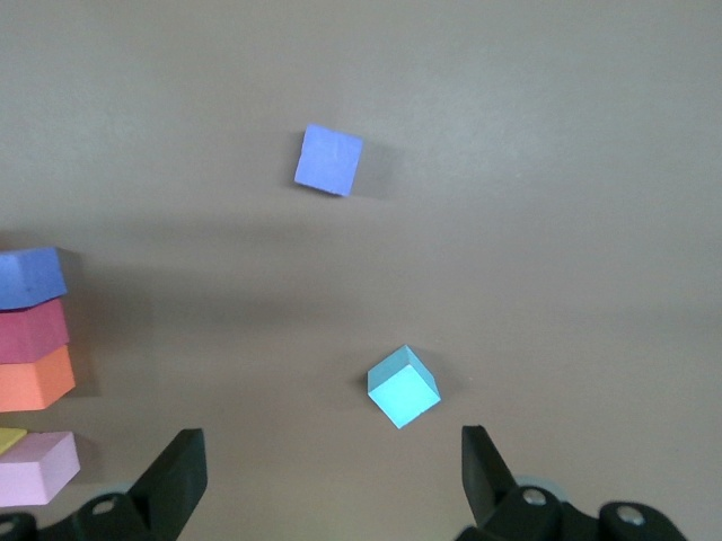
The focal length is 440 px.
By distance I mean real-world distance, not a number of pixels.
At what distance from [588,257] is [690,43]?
25.0cm

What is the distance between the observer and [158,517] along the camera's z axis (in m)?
0.115

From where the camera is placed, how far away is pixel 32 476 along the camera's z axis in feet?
1.704

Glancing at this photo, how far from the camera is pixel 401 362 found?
0.514m

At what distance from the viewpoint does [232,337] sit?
54.6 centimetres

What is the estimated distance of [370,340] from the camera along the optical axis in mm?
546

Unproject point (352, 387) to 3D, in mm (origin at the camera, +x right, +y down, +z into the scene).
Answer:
(-14, 148, 560)

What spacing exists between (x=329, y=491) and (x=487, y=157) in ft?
1.583

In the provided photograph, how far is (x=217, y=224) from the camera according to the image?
51.5 centimetres

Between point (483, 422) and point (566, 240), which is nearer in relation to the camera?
point (566, 240)

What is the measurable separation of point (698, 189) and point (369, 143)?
386mm

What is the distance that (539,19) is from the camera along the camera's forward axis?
1.522 feet

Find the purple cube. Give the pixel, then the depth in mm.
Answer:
[328, 158], 441 mm

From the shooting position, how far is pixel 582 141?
0.491m

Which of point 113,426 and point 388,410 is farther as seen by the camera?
point 113,426

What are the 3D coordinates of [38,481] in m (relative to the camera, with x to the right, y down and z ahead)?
(-0.391, 0.252, 0.521)

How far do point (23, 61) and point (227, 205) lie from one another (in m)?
0.267

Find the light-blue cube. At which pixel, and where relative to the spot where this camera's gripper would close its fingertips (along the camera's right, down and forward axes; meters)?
(403, 387), offset (0.056, 0.072, 0.336)

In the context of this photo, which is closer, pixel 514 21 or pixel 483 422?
pixel 514 21
